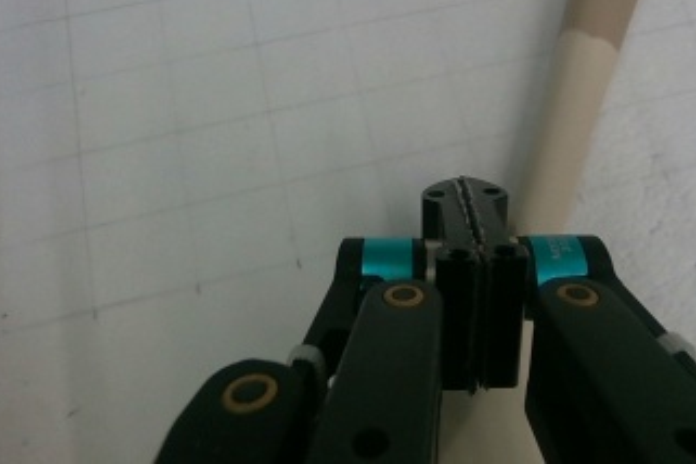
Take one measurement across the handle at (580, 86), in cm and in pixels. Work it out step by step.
True size ≈ 1.4 cm
Opposite edges: (554, 78), (606, 94)
Apparent size = √((606 − 554)² + (94 − 78)²) = 54 px
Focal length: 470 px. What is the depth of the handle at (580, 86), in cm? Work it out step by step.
Depth = focal length × true size ÷ apparent size = 470 × 1.4 ÷ 54 = 12.2 cm
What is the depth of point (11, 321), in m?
0.107
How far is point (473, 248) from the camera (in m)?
0.074
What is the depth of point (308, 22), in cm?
12.7
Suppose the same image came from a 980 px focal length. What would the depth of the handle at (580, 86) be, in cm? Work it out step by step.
Depth = focal length × true size ÷ apparent size = 980 × 1.4 ÷ 54 = 25.4 cm
